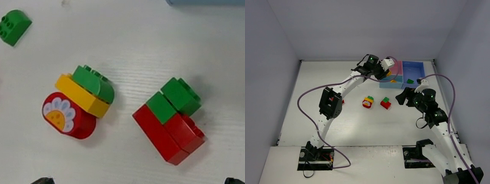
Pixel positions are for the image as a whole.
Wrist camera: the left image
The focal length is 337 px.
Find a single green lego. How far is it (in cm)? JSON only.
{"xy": [14, 26], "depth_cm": 47.5}
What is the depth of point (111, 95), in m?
0.393
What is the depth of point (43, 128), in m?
0.438
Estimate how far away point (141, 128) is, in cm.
34.1
